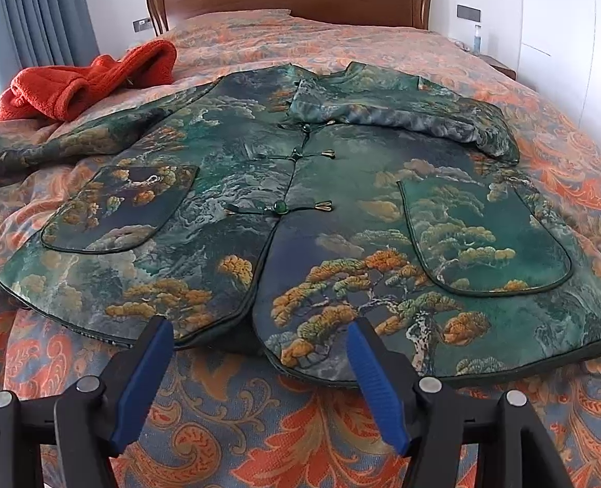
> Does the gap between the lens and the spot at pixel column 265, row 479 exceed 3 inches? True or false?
true
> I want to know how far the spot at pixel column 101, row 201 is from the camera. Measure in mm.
about 283 millimeters
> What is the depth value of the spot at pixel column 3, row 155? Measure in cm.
about 36 centimeters
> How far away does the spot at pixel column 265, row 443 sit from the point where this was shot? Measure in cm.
about 15 centimeters
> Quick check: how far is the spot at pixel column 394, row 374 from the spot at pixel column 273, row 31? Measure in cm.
about 165 centimeters
